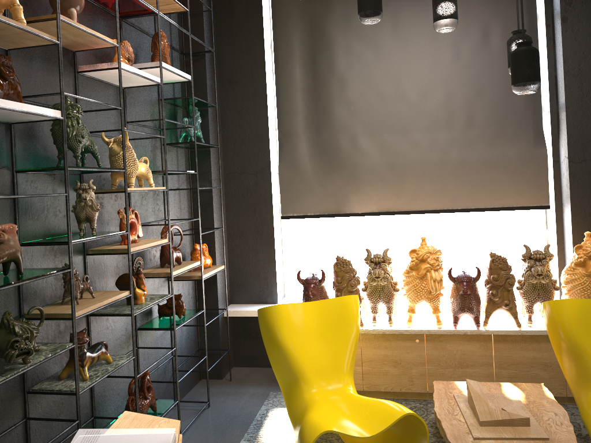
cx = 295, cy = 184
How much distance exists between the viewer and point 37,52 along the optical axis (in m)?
2.52

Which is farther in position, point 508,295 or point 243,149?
point 243,149

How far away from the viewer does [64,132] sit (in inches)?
89.5

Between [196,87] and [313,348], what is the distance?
93.3 inches

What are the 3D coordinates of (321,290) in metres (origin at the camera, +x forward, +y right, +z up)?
(3.74, 0.19, -0.78)

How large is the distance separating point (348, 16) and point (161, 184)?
2087 mm

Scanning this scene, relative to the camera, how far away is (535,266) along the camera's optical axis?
343cm

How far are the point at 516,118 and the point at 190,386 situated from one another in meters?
3.37

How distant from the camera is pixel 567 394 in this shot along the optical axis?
3446 mm

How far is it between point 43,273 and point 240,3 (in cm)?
315

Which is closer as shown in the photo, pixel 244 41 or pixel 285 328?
pixel 285 328

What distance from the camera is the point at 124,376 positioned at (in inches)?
109

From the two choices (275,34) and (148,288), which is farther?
(275,34)

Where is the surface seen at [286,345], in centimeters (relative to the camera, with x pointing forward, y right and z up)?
(297, -5, -94)

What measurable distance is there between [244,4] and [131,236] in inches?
97.3

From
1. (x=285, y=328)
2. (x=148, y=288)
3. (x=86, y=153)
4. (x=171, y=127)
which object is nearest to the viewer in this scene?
(x=86, y=153)

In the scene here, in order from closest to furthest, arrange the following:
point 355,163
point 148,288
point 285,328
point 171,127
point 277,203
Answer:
point 285,328, point 148,288, point 171,127, point 355,163, point 277,203

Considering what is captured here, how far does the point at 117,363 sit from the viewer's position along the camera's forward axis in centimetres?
262

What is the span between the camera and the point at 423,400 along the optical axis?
3656mm

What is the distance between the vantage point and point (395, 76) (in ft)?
14.0

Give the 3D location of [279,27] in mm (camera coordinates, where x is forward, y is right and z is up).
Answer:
(4448, -143, 1370)

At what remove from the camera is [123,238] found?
2.97 meters

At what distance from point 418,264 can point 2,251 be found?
8.38 ft
